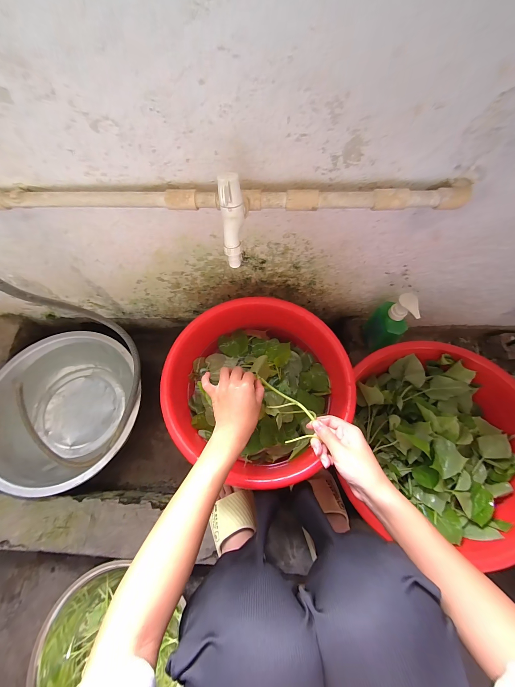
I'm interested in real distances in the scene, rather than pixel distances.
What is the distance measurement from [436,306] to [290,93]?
24.65 inches

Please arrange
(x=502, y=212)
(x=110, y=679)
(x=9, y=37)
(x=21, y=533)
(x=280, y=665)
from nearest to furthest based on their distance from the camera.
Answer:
(x=280, y=665)
(x=110, y=679)
(x=9, y=37)
(x=502, y=212)
(x=21, y=533)

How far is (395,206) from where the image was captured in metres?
0.35

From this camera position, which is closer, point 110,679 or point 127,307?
point 110,679

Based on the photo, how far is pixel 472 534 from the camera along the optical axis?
47.8 centimetres

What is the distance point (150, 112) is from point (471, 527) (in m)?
0.83

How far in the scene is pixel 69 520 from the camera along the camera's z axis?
605 millimetres

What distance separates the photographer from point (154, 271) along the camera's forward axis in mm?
579

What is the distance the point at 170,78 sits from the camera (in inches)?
10.47

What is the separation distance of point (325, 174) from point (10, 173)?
1.485 ft

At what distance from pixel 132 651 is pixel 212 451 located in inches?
6.94

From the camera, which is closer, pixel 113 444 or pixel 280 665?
pixel 280 665

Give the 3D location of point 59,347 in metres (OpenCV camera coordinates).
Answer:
(-0.606, 0.012, 0.788)

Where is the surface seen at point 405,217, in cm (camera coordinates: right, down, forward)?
(23.9, -20.4, 41.6)

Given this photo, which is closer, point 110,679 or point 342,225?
point 110,679

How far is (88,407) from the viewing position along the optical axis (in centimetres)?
78.1

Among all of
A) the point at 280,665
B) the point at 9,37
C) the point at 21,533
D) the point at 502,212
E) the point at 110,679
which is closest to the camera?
the point at 280,665

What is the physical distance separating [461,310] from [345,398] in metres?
0.49

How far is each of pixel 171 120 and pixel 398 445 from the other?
63.8 centimetres

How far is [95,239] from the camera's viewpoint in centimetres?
49.1

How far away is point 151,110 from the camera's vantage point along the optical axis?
0.29m

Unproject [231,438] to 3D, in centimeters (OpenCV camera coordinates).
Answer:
(-3.5, 12.7, 34.3)

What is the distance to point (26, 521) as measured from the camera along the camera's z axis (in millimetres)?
609
